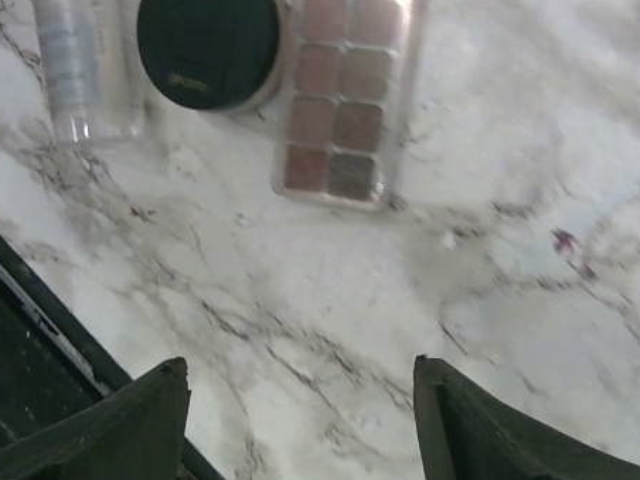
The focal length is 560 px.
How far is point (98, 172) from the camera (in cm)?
28.5
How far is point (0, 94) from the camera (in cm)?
29.3
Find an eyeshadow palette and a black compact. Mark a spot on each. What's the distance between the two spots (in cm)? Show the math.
Eyeshadow palette: pixel (353, 20), depth ≈ 23.0 cm
Black compact: pixel (208, 16), depth ≈ 22.1 cm
Gap across the image ≈ 5.8 cm
Depth gap = 23.0 − 22.1 = 0.9 cm
Distance = √(gap across the image² + depth gap²) = √(5.8² + 0.9²) = 5.9 cm
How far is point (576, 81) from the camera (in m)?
0.211
